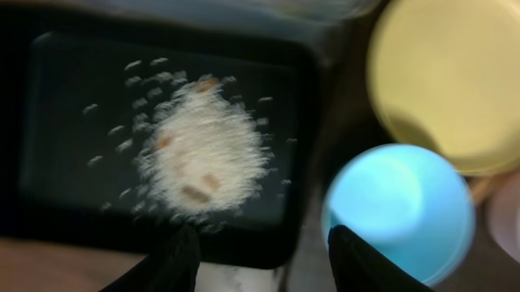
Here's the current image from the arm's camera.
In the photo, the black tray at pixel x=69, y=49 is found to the left of the gripper.
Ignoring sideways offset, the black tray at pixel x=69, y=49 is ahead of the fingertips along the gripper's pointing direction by 18.4 centimeters.
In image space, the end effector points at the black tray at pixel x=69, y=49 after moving up.
